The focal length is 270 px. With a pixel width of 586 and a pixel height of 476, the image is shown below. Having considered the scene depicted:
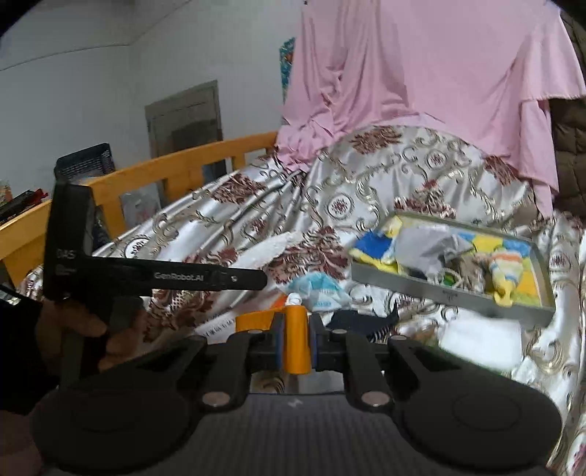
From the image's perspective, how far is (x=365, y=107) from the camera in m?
0.951

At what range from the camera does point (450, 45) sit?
0.659 metres

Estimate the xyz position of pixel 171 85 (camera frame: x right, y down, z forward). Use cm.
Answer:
(-90.4, -121.4, 152.1)

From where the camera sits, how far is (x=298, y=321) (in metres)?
0.121

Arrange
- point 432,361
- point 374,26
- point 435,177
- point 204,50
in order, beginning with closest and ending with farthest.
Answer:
point 432,361 < point 435,177 < point 374,26 < point 204,50

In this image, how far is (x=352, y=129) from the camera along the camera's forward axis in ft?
3.220

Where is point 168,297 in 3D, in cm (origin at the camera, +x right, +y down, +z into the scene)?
(-17.3, 5.9, 33.4)

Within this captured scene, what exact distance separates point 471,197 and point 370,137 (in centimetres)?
34.7

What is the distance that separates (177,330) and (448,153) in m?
0.699

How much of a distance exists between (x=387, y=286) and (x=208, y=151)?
0.587 m

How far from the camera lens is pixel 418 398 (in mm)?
52

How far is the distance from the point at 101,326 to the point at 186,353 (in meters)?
0.129

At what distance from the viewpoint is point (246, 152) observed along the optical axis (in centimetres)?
83.4

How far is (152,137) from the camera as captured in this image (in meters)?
1.855

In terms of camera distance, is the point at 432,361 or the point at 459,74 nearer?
the point at 432,361

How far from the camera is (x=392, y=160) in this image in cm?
62.2

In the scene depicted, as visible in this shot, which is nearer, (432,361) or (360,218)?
(432,361)

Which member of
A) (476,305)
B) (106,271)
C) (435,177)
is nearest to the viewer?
(106,271)

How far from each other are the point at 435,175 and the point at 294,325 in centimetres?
59.7

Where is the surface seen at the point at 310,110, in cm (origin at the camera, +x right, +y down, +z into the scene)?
(5.9, -63.0, 107.3)

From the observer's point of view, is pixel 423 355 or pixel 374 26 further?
pixel 374 26

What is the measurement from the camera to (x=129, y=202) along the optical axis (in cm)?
191.8

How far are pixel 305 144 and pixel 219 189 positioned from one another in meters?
0.441
